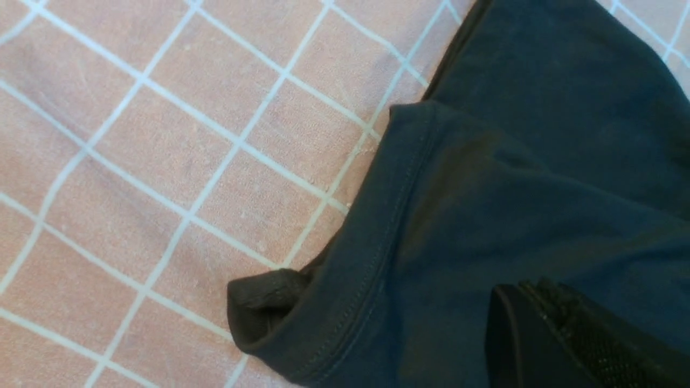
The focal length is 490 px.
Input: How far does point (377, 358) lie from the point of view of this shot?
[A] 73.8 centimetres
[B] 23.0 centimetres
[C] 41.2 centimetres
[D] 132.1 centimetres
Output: B
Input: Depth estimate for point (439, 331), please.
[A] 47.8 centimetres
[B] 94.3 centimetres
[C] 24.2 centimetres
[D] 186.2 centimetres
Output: C
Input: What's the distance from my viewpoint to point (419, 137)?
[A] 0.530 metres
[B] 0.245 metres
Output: B
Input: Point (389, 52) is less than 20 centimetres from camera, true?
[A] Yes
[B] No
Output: B
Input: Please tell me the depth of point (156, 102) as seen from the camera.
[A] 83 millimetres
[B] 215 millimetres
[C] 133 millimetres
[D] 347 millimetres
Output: B
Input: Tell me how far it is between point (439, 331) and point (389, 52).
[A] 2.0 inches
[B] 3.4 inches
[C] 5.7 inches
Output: C
